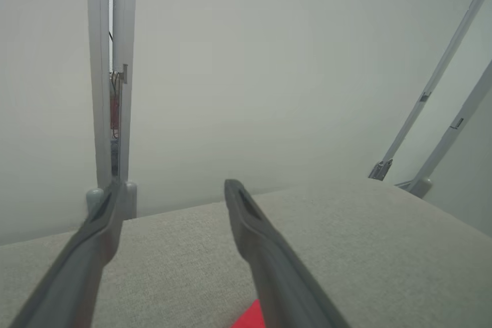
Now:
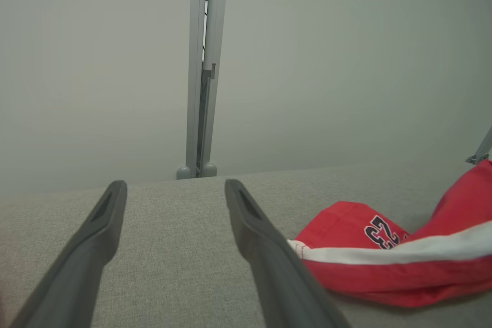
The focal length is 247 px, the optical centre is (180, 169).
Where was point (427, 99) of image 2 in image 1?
[347, 111]
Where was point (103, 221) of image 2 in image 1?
on the gripper
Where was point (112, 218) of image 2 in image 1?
on the gripper
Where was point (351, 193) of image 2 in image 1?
hidden
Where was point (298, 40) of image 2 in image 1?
[226, 43]
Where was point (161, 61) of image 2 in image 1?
[50, 57]
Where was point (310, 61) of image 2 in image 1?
[239, 68]
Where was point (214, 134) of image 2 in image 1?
[131, 149]
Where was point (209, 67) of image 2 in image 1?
[120, 68]
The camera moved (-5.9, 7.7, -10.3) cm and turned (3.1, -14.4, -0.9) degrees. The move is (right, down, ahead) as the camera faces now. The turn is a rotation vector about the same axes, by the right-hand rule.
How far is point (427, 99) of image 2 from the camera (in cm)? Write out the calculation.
Match in image 1: (347, 111)
Lens distortion: too large to triangulate
Estimated depth: about 68.3 cm
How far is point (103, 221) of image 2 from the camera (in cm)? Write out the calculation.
Match in image 1: it moves with the camera, so can't triangulate
Estimated depth: about 8.1 cm
